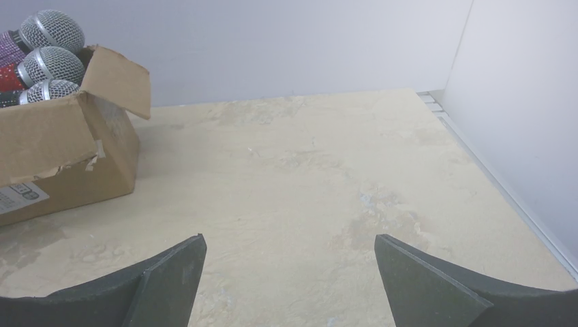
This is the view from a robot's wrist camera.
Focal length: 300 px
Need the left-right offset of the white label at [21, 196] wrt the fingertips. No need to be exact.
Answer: 28 centimeters left
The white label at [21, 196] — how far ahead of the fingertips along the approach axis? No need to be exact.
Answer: 12 centimeters
